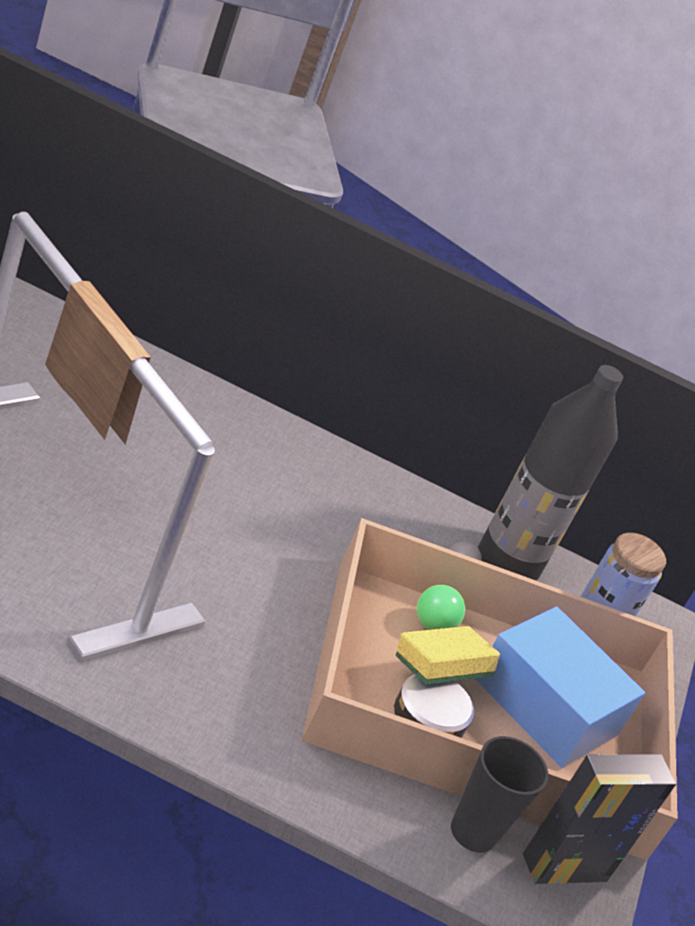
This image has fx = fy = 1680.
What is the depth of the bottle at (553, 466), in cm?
203.5
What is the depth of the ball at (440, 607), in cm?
196.6
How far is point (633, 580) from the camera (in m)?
1.981
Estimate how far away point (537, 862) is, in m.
1.739
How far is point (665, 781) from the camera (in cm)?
167.6
